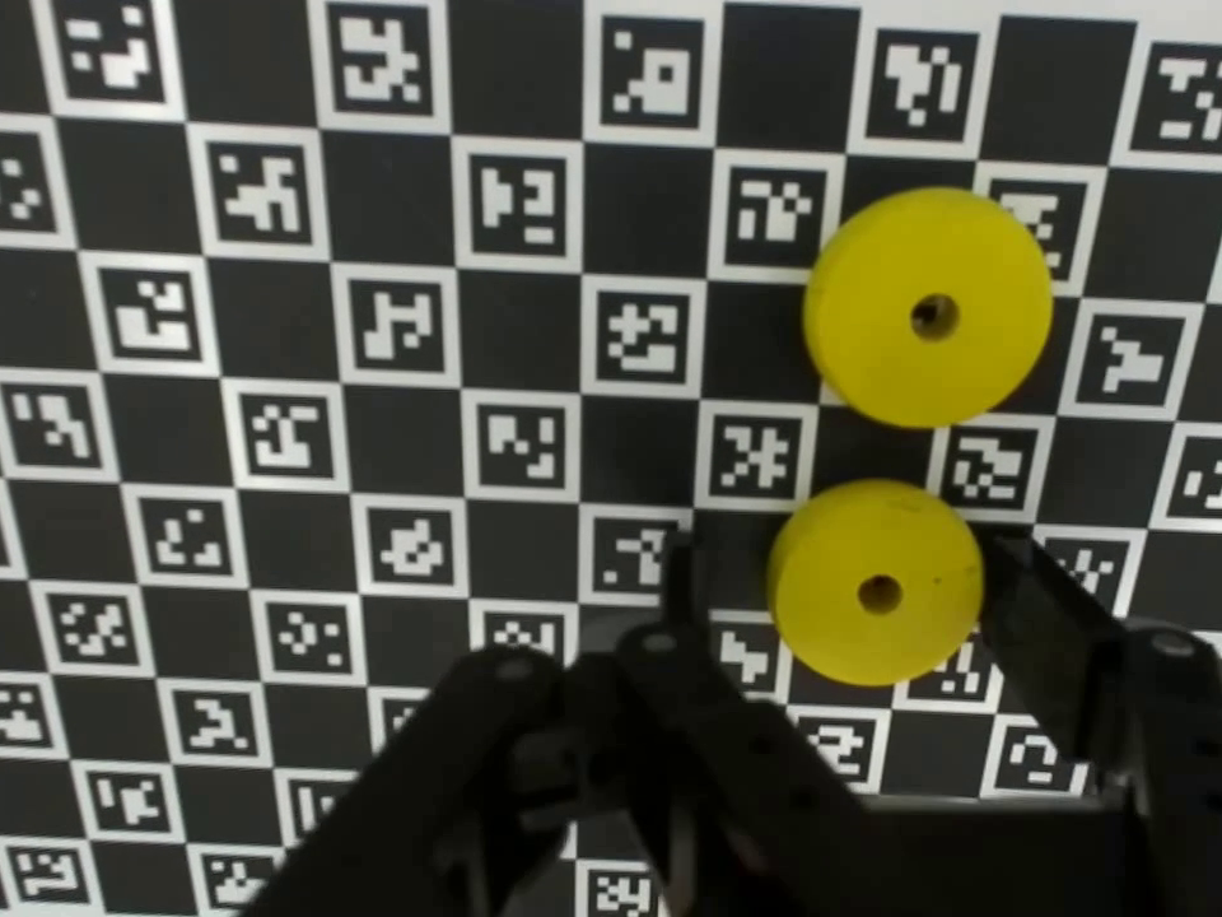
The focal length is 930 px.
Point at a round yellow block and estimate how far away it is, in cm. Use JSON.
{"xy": [877, 558], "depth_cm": 15.5}
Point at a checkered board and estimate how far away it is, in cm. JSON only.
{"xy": [335, 269], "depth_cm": 14.9}
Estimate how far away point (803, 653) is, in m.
0.16
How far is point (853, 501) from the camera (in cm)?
15.4
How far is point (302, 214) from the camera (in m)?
0.15
